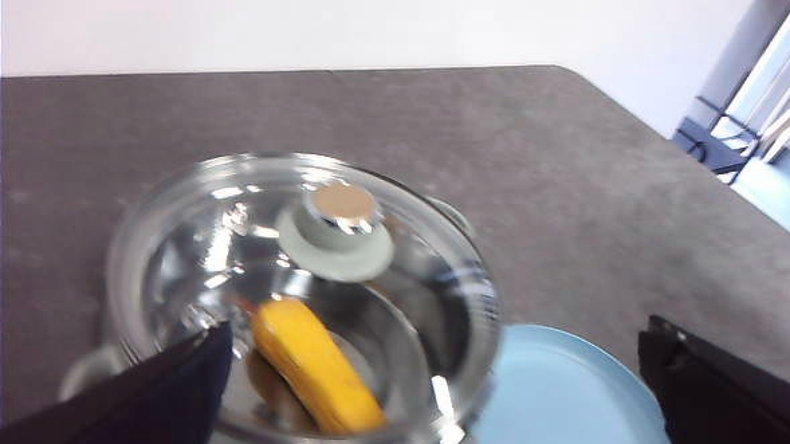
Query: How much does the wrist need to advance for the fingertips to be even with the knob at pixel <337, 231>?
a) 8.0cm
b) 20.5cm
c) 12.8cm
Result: b
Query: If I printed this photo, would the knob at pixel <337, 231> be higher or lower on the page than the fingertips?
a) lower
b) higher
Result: b
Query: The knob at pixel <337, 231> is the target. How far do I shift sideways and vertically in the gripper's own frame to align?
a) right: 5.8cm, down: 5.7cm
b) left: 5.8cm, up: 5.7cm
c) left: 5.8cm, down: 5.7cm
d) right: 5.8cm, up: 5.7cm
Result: c
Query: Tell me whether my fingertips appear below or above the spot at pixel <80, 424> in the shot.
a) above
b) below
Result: a
